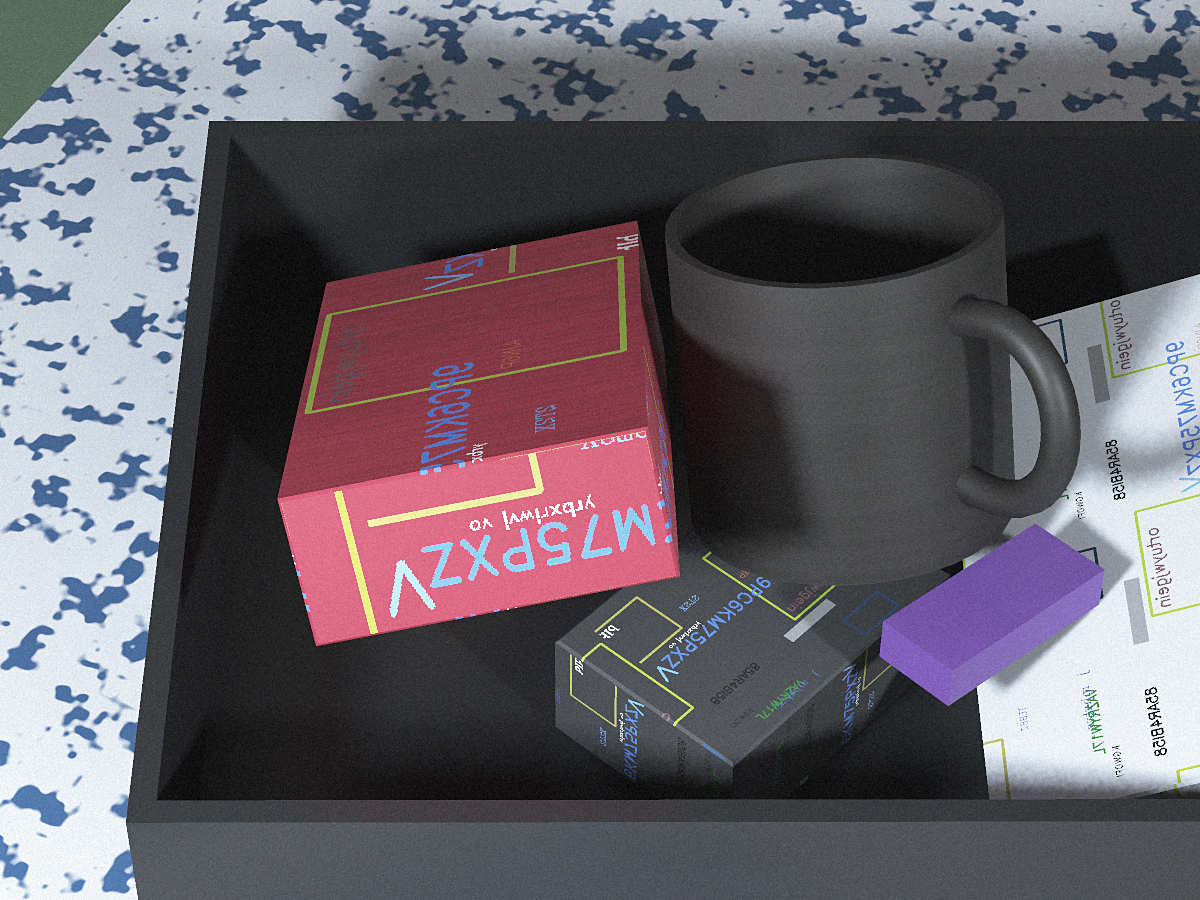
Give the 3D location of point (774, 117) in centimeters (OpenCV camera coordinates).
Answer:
(5.8, -11.0, 108.4)

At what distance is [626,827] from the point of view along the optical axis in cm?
78.7

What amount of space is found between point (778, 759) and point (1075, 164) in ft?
0.72

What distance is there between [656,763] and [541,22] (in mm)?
340

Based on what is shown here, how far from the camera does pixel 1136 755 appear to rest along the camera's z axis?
830mm

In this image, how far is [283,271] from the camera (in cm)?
100.0

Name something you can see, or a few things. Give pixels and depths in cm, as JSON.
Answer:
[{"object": "block", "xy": [991, 613], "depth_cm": 84.6}]

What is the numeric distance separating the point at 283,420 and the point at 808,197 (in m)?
0.18

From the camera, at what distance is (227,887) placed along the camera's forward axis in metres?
0.80

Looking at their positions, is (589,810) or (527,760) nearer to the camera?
(589,810)

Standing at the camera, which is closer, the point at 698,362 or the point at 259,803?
the point at 259,803

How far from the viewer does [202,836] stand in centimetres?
78.9

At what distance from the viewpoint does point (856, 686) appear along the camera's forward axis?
87.9 centimetres

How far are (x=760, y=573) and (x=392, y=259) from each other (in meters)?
0.20

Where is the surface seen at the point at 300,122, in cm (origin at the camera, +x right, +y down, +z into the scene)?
(-8.8, -9.7, 96.5)

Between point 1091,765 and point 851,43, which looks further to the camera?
point 851,43

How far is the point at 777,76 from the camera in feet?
3.60

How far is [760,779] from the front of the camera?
861 mm
